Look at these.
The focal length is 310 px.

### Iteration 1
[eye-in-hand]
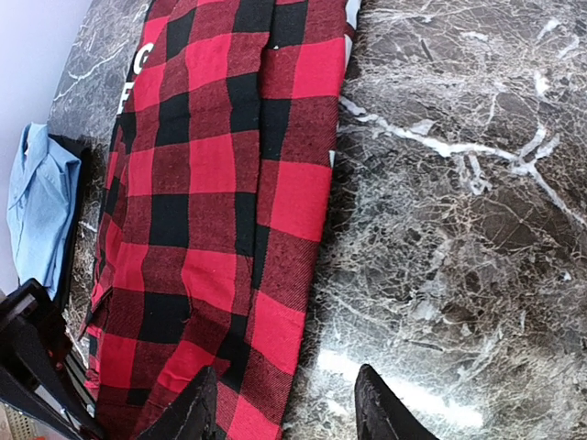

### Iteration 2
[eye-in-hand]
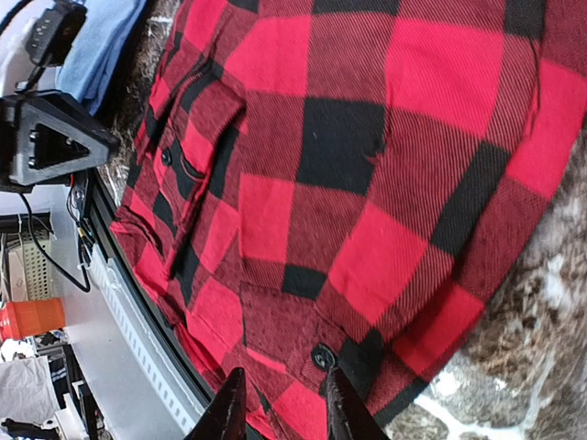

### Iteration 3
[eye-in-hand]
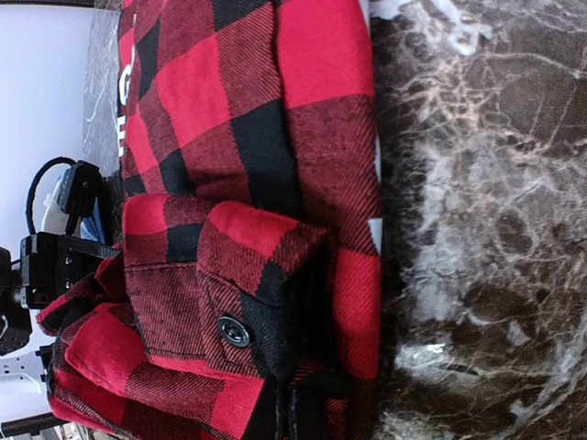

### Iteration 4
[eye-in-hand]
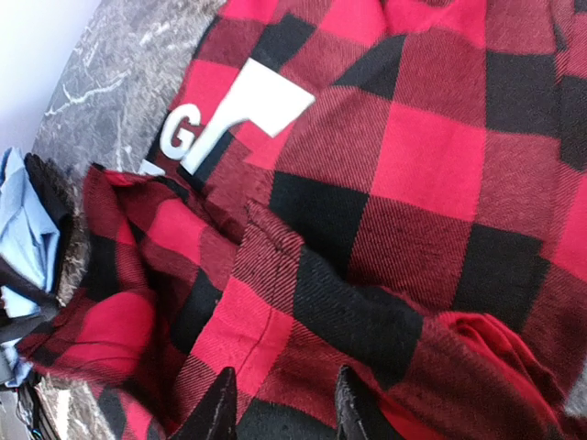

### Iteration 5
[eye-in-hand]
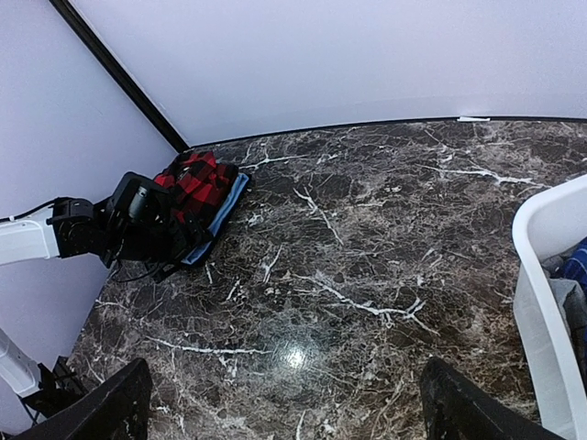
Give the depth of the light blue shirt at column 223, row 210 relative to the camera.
603 mm.
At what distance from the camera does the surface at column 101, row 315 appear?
634 mm.
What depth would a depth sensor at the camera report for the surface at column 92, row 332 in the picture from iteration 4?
118 mm.
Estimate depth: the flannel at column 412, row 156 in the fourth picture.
103 mm.
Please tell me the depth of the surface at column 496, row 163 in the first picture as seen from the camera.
131 mm.
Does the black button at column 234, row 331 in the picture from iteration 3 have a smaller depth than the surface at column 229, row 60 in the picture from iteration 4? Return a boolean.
True
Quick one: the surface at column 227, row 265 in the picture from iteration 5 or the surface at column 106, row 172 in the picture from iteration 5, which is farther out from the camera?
The surface at column 106, row 172 in the picture from iteration 5.
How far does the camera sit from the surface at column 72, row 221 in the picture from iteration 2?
426 mm.
